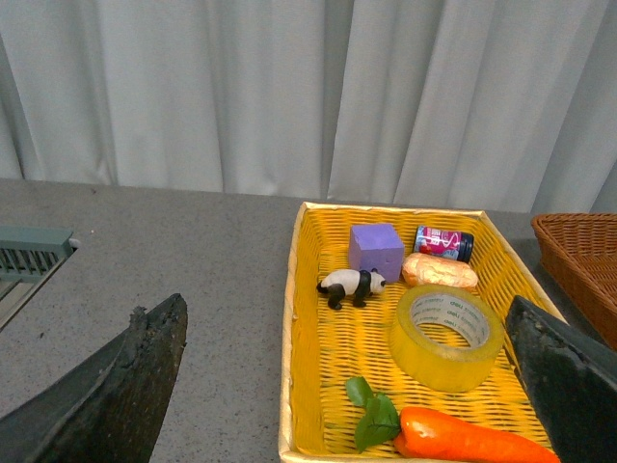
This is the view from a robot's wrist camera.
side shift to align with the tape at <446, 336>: 15.7 cm right.
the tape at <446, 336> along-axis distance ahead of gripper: 26.0 cm.
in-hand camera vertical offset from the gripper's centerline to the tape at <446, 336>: 26.6 cm down.
